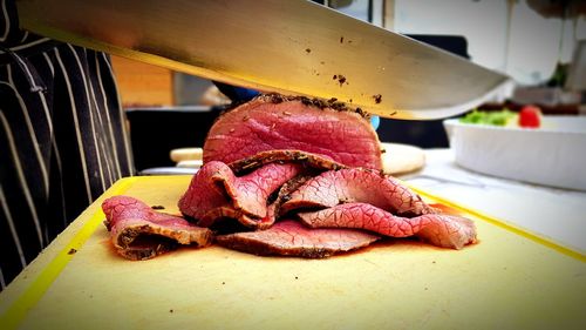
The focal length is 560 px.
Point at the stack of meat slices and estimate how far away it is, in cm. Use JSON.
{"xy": [286, 189], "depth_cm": 33.8}
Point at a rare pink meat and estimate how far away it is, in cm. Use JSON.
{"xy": [395, 224], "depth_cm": 31.6}
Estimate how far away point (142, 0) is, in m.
0.311
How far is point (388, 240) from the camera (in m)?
0.323
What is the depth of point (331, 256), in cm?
29.9
